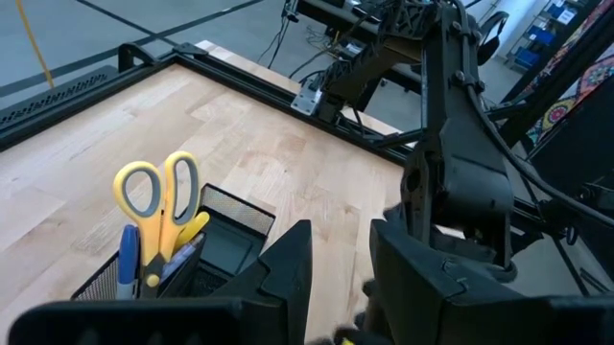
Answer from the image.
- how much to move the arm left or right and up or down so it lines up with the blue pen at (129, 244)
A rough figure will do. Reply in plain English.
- Translate 0.15 meters to the left and 0.08 meters down.
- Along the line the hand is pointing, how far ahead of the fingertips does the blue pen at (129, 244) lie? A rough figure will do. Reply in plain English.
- About 0.11 meters, forward only.
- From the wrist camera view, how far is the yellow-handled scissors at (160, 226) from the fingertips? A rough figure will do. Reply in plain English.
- Around 0.21 meters to the yellow-handled scissors at (160, 226).
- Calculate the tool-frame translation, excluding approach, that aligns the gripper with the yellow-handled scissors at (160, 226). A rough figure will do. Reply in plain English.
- To line the gripper up with the yellow-handled scissors at (160, 226) in its own frame, it should move 0.14 meters to the left and 0.08 meters down.
